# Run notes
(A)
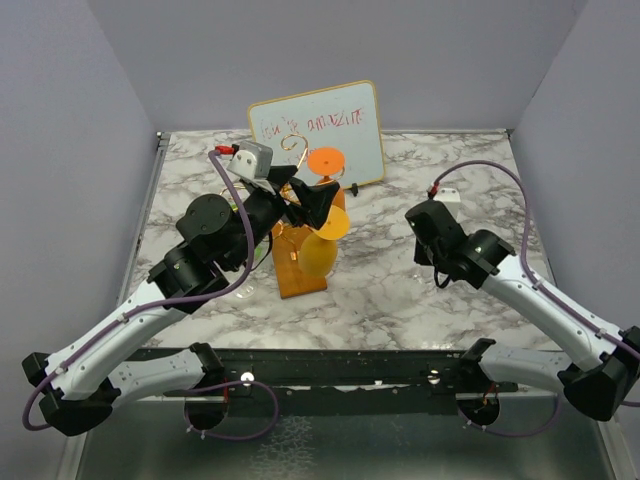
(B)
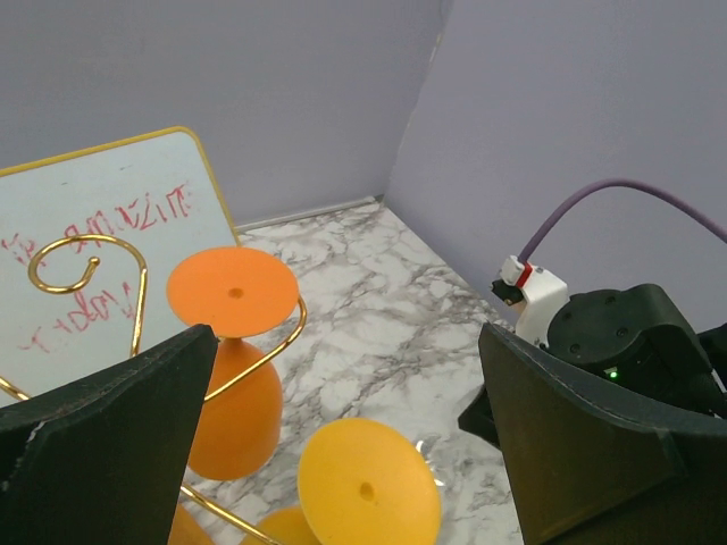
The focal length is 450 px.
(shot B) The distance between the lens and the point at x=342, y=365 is 67.0cm.
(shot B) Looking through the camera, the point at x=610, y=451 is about 7.1cm away.
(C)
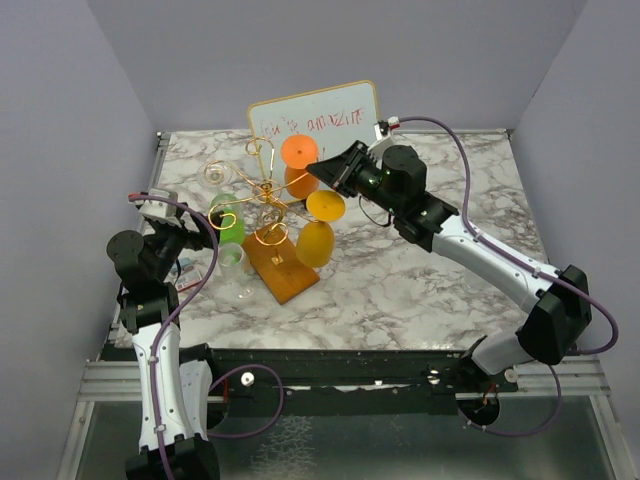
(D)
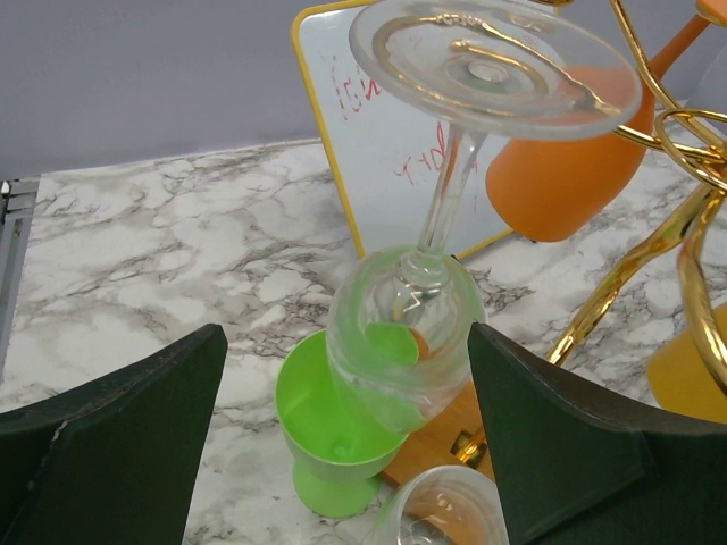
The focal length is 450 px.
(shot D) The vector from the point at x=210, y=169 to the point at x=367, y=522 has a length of 47.6cm.
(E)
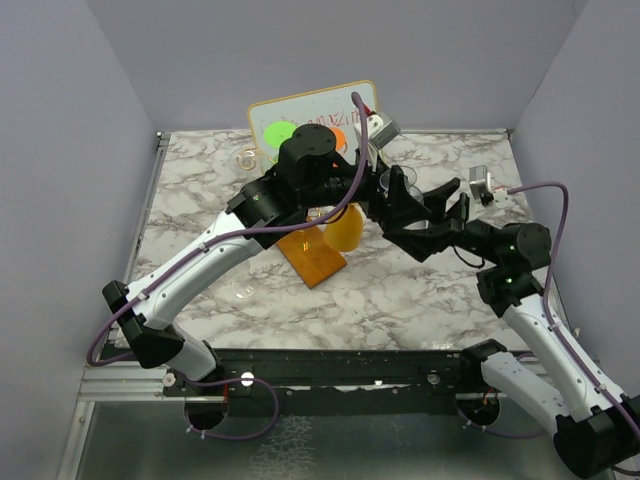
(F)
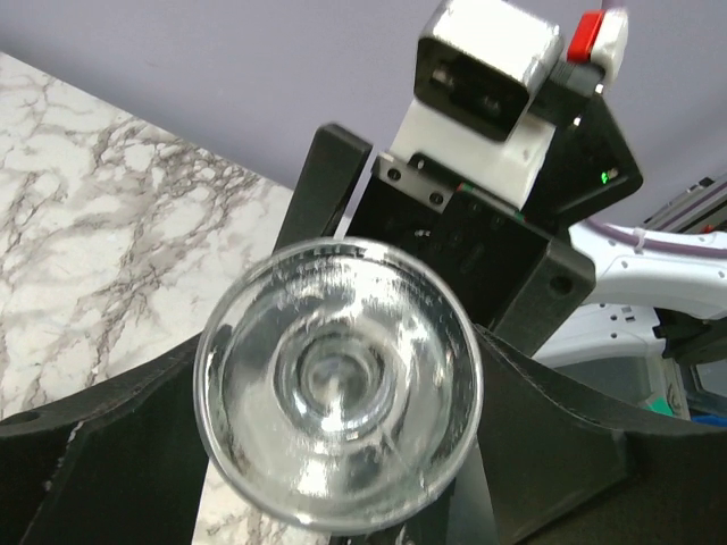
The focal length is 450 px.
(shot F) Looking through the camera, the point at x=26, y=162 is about 57.9cm away.
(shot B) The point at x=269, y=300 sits 26.2cm from the camera.
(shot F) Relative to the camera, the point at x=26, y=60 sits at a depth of 67.7cm.
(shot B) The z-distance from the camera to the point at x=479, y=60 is 79.0cm.
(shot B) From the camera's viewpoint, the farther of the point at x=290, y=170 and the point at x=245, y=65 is the point at x=290, y=170.
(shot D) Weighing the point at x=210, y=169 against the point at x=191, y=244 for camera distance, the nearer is the point at x=191, y=244.
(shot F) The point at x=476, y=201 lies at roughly 16.9cm from the camera.
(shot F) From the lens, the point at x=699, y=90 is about 50.5cm away.
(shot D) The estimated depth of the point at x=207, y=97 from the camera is 57.6cm.
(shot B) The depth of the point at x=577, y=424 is 8.2cm.
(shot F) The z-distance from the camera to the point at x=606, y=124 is 19.9cm.
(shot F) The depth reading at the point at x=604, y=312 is 44.9cm.
